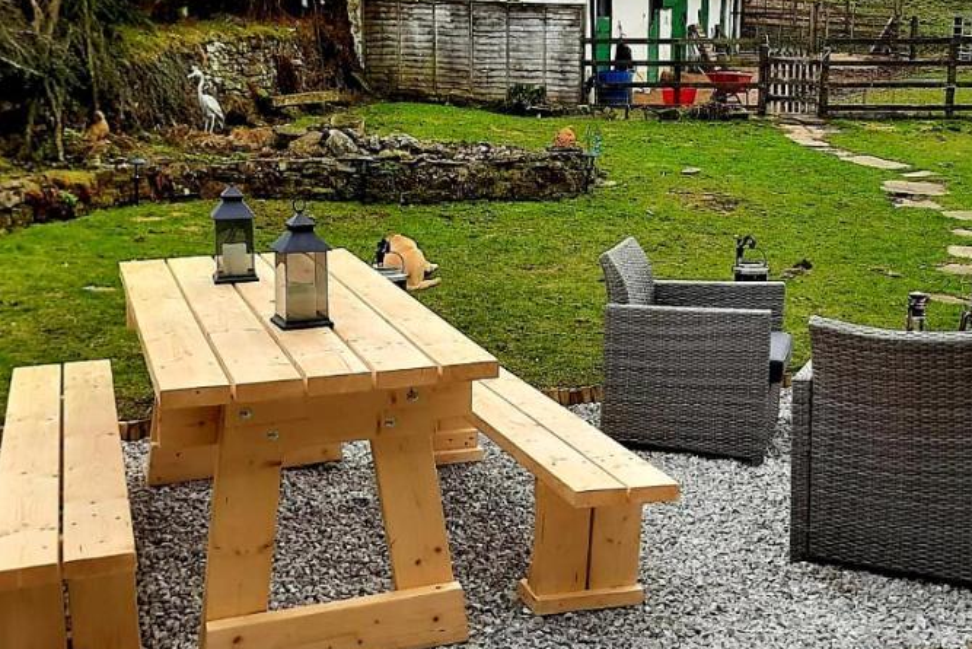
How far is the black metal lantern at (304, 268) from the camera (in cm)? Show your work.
Edge pixels: (299, 209), (302, 328)
Real size ≈ 35.4 cm
Size in the image = √((302 − 299)² + (328 − 209)²) = 119 px
Focal length ≈ 1140 px
Depth = focal length × real size / size in the image = 1140 × 35.4 / 119 = 339.1 cm
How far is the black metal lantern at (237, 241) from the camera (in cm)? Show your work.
Edge pixels: (231, 186), (235, 284)
Real size ≈ 33.9 cm
Size in the image = √((235 − 231)² + (284 − 186)²) = 98 px
Depth = focal length × real size / size in the image = 1140 × 33.9 / 98 = 394.3 cm
